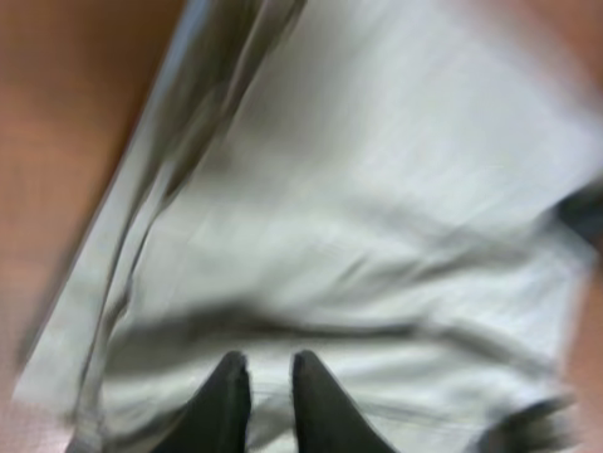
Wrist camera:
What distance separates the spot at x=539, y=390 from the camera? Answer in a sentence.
Seen from the camera, the spot at x=539, y=390 lies at a depth of 29.2 centimetres.
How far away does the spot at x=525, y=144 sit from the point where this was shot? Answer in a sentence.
Seen from the camera, the spot at x=525, y=144 lies at a depth of 26.1 centimetres.
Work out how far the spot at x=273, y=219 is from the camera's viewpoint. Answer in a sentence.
In camera coordinates, the spot at x=273, y=219 has a depth of 20.6 centimetres.
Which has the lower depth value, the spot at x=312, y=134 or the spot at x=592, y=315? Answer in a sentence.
From the camera's viewpoint, the closer of the spot at x=312, y=134 and the spot at x=592, y=315 is the spot at x=312, y=134.
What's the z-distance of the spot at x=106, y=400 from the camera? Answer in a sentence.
From the viewpoint of this photo, the spot at x=106, y=400 is 18.5 centimetres away.
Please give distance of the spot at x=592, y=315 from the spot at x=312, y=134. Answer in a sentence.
The real-world distance between the spot at x=592, y=315 and the spot at x=312, y=134 is approximately 24.9 centimetres.
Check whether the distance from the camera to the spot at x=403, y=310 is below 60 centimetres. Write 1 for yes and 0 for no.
1
